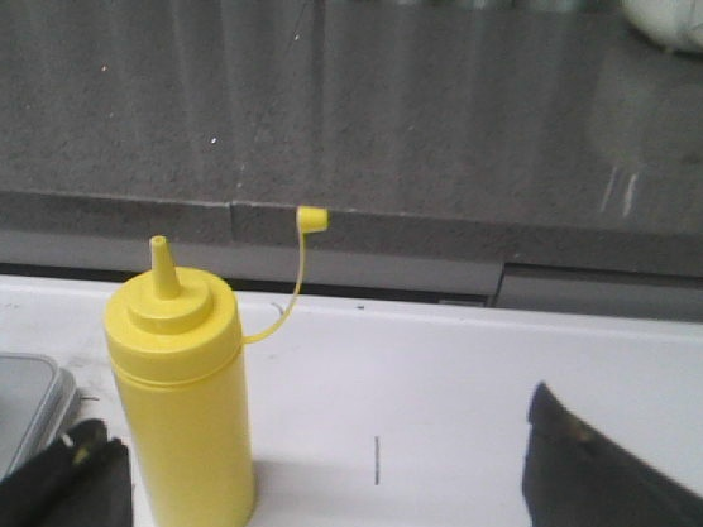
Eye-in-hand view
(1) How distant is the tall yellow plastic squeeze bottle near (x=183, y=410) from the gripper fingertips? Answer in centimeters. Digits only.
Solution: 17.9
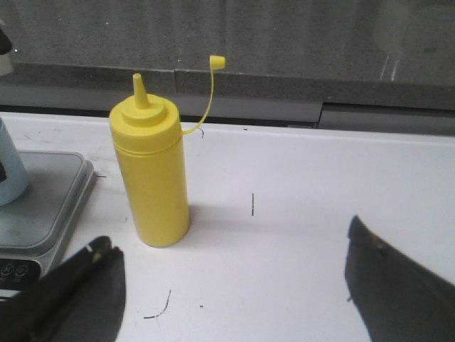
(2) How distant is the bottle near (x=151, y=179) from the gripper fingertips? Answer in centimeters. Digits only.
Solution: 21.5
